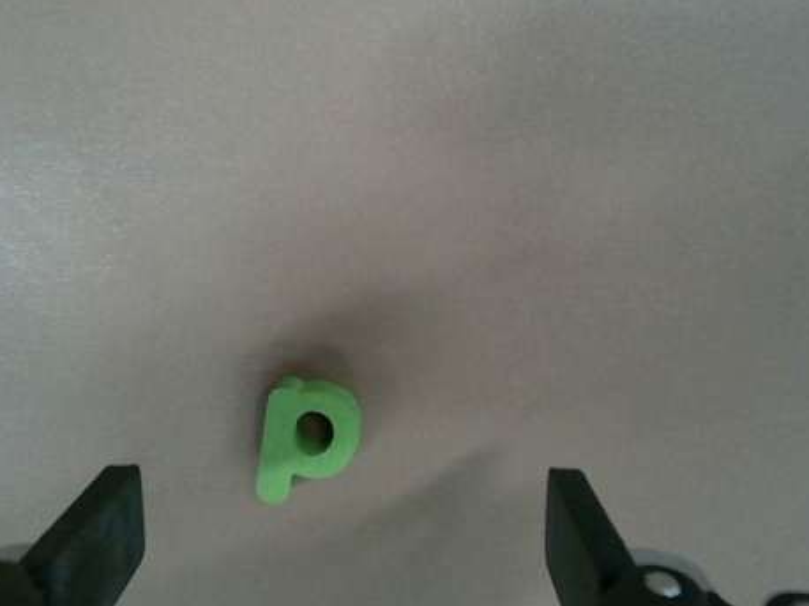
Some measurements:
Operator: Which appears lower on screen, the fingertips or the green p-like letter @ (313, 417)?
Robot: The fingertips
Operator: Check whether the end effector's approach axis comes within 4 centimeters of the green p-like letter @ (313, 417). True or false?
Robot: True
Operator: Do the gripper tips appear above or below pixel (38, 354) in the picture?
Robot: Below
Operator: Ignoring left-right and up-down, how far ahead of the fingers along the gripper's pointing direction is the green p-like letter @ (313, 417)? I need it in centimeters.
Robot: 1.6 centimeters
